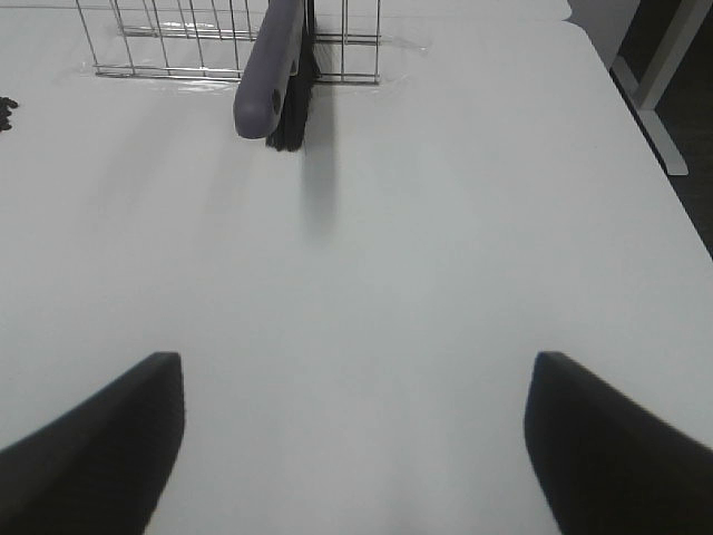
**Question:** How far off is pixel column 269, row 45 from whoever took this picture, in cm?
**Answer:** 39.6

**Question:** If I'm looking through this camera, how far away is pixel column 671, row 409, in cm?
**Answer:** 36.4

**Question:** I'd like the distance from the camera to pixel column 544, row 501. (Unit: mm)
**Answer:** 324

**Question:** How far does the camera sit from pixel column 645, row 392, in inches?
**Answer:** 14.6

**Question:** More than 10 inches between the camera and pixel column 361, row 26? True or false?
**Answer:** true

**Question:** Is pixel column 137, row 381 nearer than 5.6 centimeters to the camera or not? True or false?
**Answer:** false

